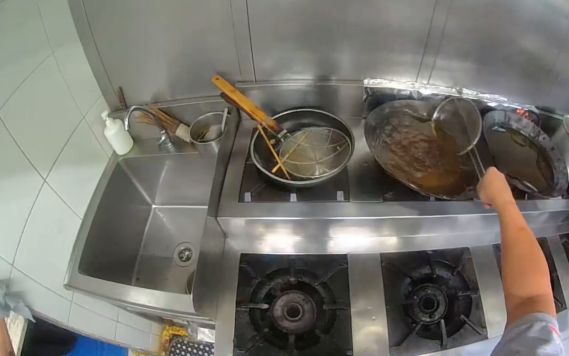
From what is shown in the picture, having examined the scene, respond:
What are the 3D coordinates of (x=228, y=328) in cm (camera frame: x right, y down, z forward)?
(-15.7, 38.1, 60.7)

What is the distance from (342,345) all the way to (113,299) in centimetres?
94.9

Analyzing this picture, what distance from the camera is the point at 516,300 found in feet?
0.841

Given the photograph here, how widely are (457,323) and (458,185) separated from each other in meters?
0.384

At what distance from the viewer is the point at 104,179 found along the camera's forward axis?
90.8 cm

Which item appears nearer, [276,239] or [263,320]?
[263,320]

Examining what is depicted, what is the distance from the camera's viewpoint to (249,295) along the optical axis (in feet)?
2.187

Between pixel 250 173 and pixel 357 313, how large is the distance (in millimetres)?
490

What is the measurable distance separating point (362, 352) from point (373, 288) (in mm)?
175

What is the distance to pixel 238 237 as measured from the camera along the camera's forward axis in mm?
777

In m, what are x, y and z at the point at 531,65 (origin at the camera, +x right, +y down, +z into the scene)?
(0.889, -0.450, 0.619)

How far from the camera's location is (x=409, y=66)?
0.752 m

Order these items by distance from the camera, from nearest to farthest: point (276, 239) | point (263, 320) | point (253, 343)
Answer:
point (253, 343) < point (263, 320) < point (276, 239)

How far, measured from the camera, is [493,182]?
43.6cm

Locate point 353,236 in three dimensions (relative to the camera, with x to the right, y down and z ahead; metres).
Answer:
(0.201, 0.172, 0.758)

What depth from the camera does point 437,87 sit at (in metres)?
0.776

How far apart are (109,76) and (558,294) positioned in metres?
1.809

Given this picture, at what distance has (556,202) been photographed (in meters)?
0.627

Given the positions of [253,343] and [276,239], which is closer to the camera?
[253,343]

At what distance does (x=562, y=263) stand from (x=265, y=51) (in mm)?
1316

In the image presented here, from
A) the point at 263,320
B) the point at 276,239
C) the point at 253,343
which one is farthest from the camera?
the point at 276,239

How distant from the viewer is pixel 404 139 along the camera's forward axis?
728 millimetres
